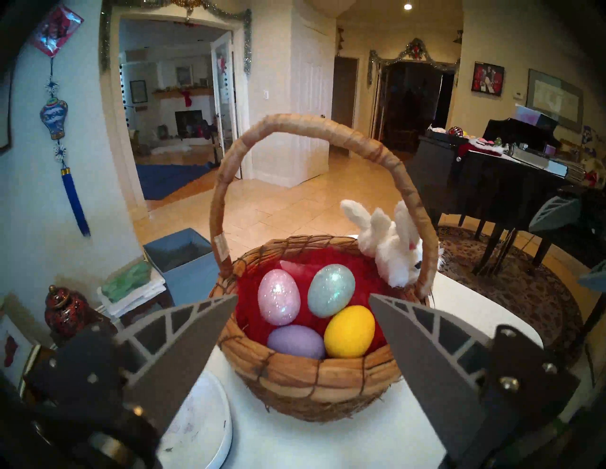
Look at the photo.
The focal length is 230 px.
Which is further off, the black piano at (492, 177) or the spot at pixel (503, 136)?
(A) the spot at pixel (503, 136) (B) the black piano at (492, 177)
A
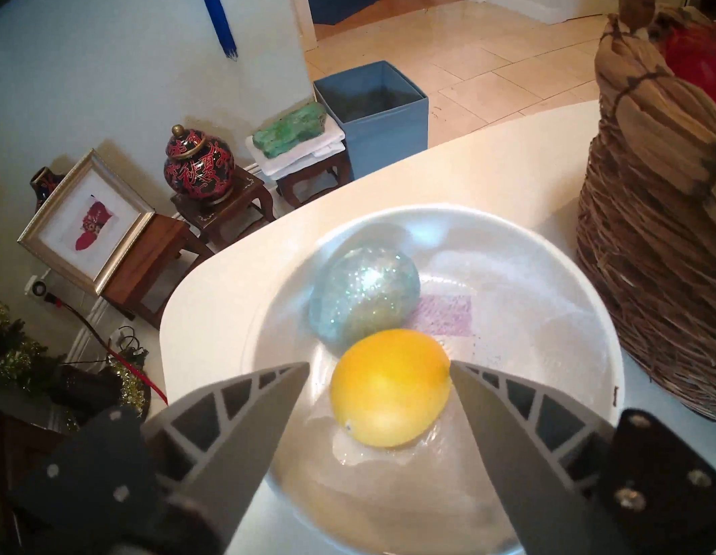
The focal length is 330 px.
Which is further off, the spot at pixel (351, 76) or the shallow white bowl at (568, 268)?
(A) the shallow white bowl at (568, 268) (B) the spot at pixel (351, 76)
B
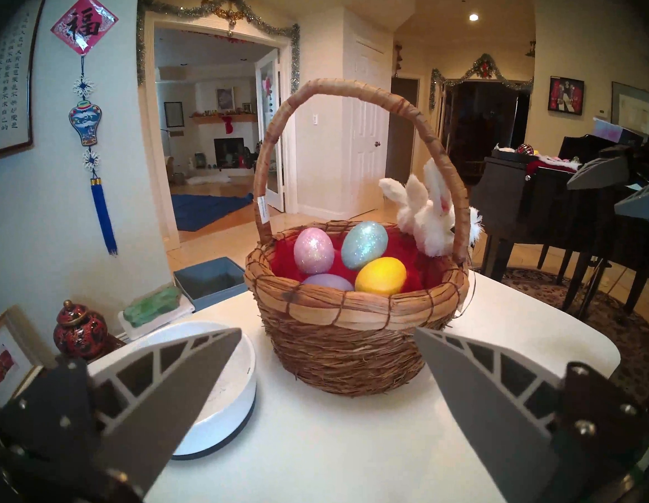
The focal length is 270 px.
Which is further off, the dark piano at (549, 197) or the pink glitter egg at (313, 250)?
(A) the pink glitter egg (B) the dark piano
B
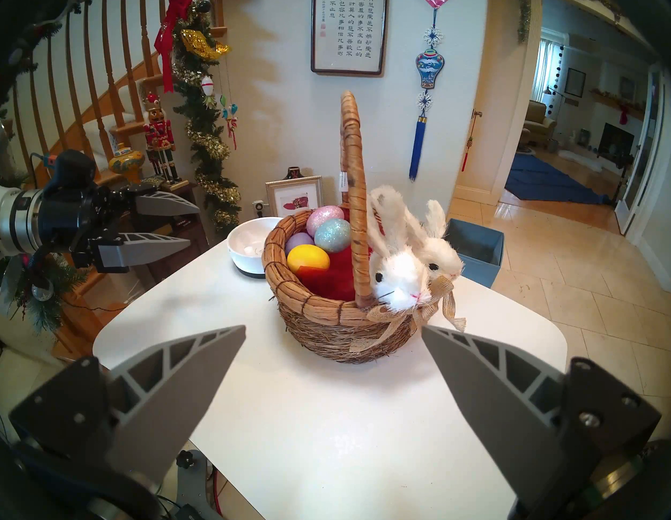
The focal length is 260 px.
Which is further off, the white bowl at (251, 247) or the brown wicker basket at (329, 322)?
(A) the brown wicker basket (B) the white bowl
B
